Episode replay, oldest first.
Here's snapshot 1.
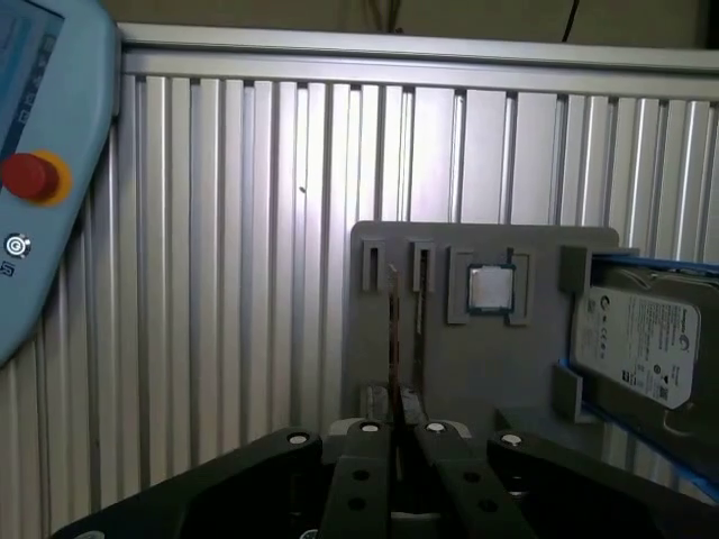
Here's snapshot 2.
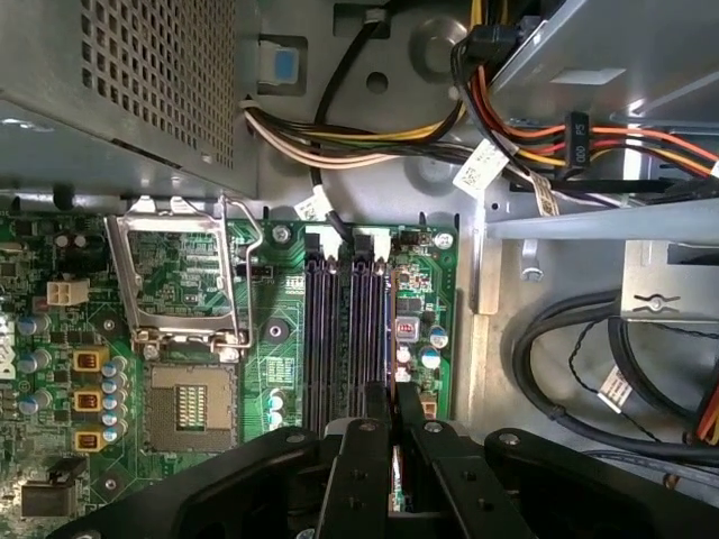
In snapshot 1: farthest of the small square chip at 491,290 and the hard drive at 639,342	the small square chip
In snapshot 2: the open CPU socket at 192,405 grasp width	4.1cm
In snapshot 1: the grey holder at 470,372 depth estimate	34.3cm
